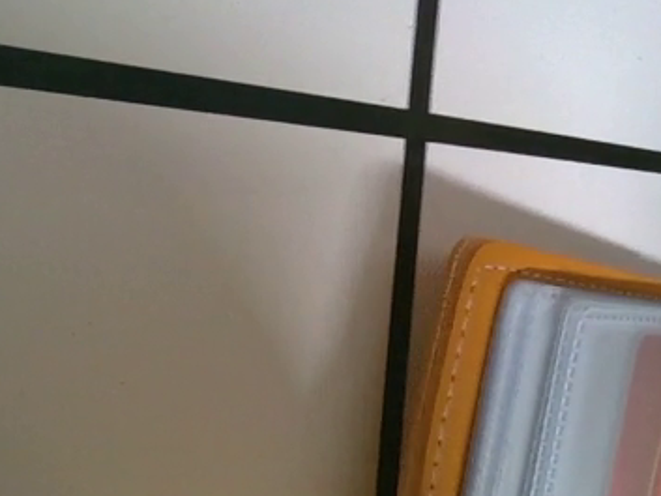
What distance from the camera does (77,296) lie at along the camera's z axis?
0.084 meters

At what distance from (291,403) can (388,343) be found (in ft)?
0.055

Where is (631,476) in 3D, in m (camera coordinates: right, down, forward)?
(0.051, 0.039, 0.118)

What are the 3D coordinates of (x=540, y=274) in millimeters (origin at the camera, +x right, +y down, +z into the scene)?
(32, 4, 111)

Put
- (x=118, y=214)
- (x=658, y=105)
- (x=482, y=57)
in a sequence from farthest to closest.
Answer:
(x=658, y=105), (x=482, y=57), (x=118, y=214)

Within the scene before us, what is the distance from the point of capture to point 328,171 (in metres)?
0.098

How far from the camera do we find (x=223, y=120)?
0.295 ft

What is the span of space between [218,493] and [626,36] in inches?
3.86

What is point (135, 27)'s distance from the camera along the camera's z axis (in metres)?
0.084

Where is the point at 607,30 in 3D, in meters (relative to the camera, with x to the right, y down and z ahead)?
(0.046, -0.036, 0.121)

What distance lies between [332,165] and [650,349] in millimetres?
61

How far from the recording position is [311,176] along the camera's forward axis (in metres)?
0.096

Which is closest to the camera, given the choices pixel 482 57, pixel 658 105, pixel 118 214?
pixel 118 214

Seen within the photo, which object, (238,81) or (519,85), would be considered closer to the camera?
(238,81)

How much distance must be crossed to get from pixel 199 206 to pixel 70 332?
0.020 m

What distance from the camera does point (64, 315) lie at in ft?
0.274

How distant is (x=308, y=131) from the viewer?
0.096m

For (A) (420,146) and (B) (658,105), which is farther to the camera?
(B) (658,105)

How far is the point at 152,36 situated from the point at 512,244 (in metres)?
0.059

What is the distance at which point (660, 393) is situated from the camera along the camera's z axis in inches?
4.71

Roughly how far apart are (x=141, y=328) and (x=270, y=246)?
0.019 metres

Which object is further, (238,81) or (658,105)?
(658,105)

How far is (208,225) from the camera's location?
9.0 cm
